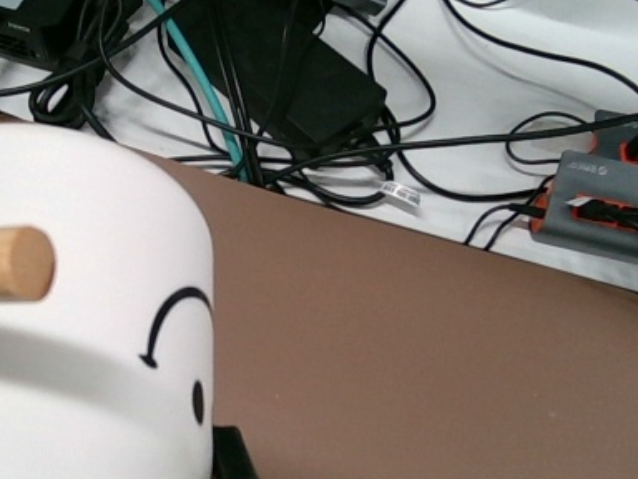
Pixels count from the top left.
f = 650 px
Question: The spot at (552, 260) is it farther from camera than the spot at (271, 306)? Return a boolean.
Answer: True

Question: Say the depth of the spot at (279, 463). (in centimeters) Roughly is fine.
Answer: 39cm

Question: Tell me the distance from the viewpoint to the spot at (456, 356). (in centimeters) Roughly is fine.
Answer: 44cm

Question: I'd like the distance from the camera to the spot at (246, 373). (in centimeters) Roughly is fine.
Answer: 41cm

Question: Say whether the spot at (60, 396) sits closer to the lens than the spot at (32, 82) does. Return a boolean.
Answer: True

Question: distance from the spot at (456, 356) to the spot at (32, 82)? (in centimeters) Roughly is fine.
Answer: 40cm

